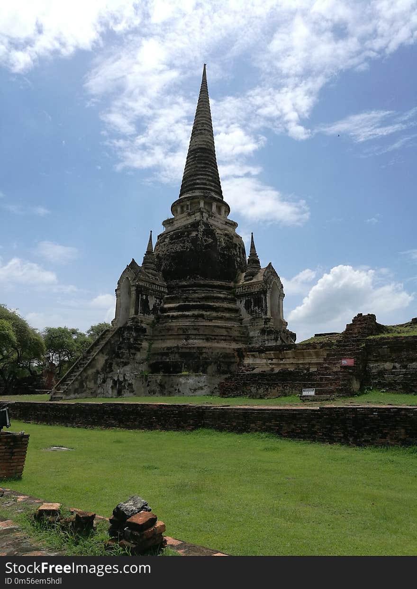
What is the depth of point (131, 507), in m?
3.951
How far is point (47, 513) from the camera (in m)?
4.344
